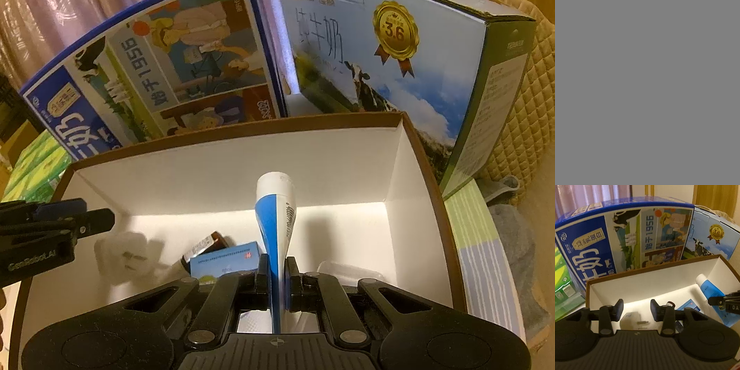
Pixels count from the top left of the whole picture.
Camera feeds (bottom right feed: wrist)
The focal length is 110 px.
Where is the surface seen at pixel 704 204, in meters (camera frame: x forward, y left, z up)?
(0.347, -0.269, 0.325)

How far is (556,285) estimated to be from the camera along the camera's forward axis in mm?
179

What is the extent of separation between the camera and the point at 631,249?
203 millimetres

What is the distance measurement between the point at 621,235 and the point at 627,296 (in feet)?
0.458

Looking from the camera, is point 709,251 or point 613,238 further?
point 709,251

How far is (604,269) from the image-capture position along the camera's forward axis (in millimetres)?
211

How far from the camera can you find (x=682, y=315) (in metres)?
0.092

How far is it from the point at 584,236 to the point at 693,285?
1.046 ft

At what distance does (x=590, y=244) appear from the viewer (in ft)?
0.512

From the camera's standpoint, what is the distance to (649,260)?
0.247m

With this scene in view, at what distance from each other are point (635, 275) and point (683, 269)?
114 mm

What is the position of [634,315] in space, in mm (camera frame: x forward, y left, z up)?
(253, 31, -96)

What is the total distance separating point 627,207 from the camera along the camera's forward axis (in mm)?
137

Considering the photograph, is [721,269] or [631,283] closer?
[631,283]

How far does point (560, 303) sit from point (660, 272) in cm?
25.1

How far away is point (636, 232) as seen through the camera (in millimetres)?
179
